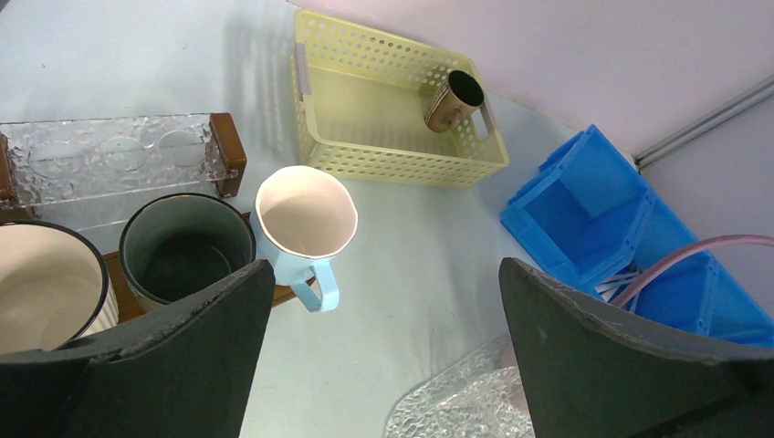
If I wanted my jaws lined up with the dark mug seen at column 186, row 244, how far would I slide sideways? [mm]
left by 180 millimetres

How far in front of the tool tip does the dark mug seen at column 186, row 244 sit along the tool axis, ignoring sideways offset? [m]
0.128 metres

